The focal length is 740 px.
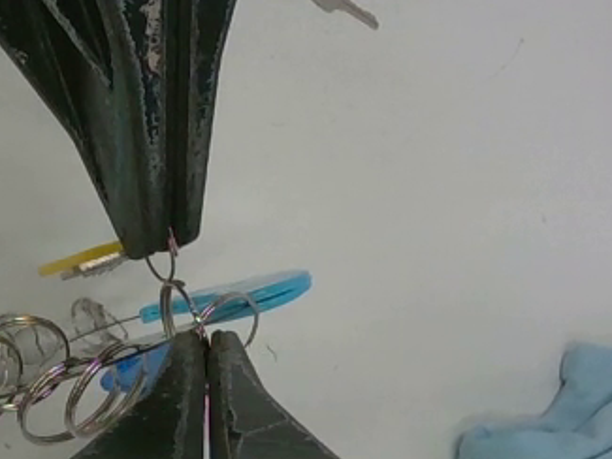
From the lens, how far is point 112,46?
11.8 centimetres

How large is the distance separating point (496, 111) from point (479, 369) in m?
0.175

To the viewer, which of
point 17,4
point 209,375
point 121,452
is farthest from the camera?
point 17,4

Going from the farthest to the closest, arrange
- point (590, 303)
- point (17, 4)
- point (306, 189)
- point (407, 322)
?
point (590, 303)
point (407, 322)
point (306, 189)
point (17, 4)

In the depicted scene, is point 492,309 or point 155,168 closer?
point 155,168

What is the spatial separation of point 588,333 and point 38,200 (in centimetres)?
38.7

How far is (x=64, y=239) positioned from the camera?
312 millimetres

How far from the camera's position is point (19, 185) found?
0.304m

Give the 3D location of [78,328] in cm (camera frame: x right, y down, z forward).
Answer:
(-9.8, 4.3, 30.7)

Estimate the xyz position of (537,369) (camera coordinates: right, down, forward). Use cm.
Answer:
(14.7, 9.0, 48.7)

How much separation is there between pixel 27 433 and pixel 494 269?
0.309 m

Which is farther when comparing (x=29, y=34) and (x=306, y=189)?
(x=306, y=189)

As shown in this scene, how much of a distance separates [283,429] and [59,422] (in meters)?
0.237

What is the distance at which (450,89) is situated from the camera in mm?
490

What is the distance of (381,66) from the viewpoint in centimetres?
45.5

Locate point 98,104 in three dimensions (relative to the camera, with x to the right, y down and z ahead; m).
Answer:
(-0.039, -0.024, 0.137)

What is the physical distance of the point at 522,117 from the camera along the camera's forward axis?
530 mm

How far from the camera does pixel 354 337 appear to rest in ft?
1.313

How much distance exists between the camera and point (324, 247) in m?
0.400

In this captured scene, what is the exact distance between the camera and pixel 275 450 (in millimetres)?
86

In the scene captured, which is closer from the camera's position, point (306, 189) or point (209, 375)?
point (209, 375)

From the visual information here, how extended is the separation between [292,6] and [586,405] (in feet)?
0.992

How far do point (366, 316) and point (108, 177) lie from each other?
11.05 inches
